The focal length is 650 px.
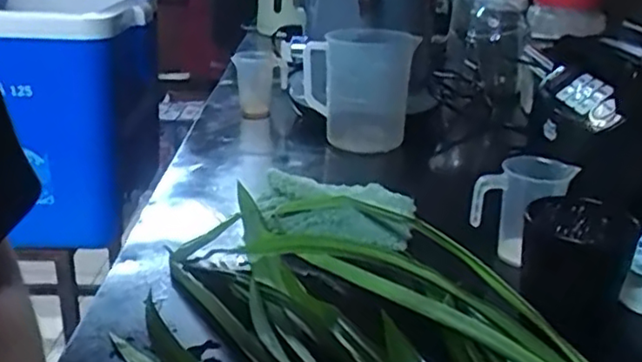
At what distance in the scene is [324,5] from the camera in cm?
90.3

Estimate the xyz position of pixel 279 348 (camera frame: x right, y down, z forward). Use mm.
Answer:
(-27, 109, 427)

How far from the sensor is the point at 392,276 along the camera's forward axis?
0.496 meters

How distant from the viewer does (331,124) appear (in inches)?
32.43

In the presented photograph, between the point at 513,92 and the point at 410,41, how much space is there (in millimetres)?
307

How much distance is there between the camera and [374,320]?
1.578 ft

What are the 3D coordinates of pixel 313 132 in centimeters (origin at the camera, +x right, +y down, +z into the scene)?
(-1.0, -6.4, 86.8)

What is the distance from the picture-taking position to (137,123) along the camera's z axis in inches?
59.62

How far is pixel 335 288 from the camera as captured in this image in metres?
0.521

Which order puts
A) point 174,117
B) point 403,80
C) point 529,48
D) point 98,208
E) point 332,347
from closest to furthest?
point 332,347, point 403,80, point 529,48, point 98,208, point 174,117

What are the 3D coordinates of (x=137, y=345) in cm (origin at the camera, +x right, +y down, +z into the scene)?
(-12.5, 11.2, 44.6)

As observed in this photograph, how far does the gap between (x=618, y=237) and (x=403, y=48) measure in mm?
447

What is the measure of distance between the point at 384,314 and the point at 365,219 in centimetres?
12.0

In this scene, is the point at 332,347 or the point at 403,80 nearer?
the point at 332,347

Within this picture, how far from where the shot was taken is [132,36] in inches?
54.36

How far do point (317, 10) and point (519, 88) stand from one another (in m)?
0.353

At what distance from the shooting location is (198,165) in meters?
0.751

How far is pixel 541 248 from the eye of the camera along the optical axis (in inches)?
20.11

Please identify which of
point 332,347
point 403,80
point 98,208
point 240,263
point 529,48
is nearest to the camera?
point 332,347

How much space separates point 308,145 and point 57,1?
3.338 feet

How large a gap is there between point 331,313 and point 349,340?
2.9 centimetres

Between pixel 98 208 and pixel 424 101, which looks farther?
pixel 98 208

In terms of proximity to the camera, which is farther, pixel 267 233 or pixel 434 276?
pixel 267 233
